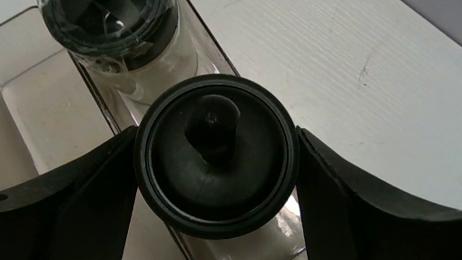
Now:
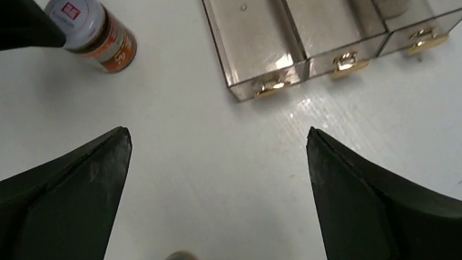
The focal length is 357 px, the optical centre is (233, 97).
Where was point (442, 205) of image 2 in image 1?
on the gripper
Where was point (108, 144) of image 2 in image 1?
on the gripper
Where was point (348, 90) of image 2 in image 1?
out of view
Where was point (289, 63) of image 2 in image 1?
out of view
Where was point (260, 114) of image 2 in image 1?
out of view
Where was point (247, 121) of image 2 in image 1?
out of view
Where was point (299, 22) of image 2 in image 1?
hidden
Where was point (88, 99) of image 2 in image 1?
out of view
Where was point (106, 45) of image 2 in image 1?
out of view
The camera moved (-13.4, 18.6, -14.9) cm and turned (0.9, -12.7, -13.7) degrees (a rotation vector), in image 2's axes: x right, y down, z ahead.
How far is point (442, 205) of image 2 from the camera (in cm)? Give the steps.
Same point in image 1: it moves with the camera, so can't triangulate
Depth by eye ≈ 7.3 cm
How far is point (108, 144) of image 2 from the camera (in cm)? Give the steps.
Same point in image 1: it moves with the camera, so can't triangulate
Depth by eye ≈ 12.3 cm
